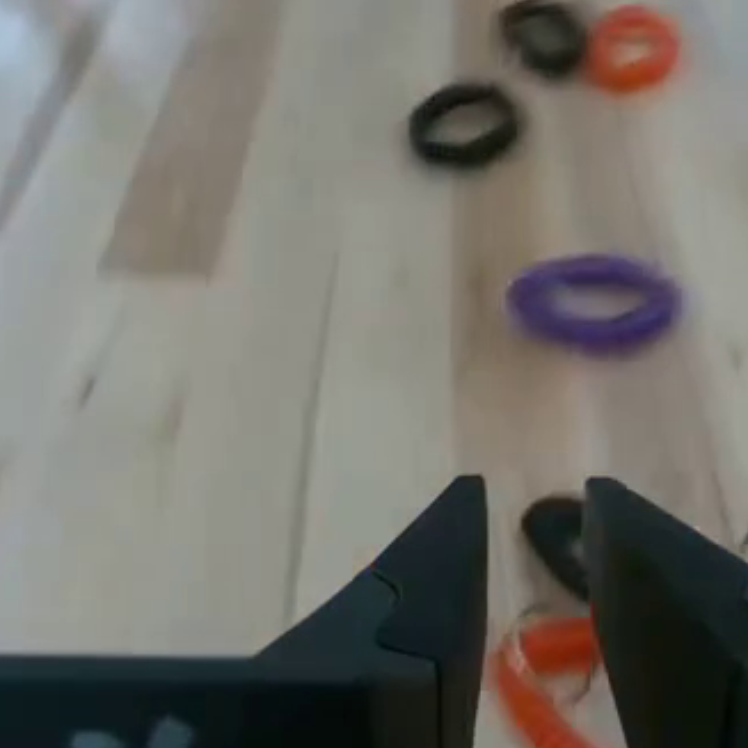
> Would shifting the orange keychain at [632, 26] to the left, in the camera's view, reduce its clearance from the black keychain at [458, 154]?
yes
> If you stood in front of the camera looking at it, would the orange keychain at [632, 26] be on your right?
no
